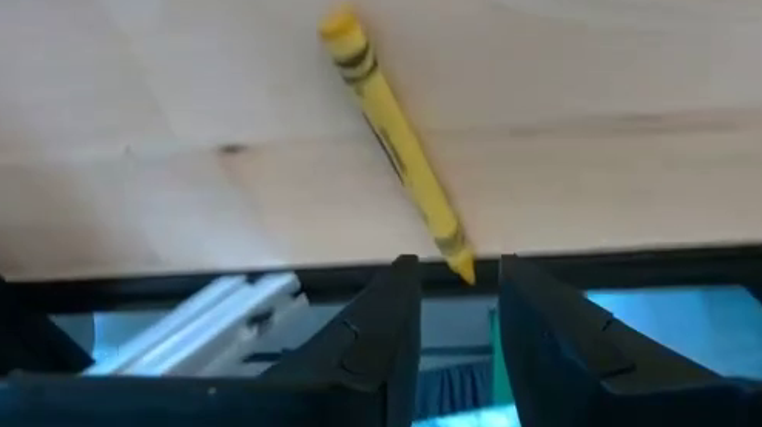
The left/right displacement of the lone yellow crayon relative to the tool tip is 0.017 m to the left.
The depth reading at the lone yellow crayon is 0.122 m.
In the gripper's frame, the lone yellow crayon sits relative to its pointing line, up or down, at 0.025 m up.
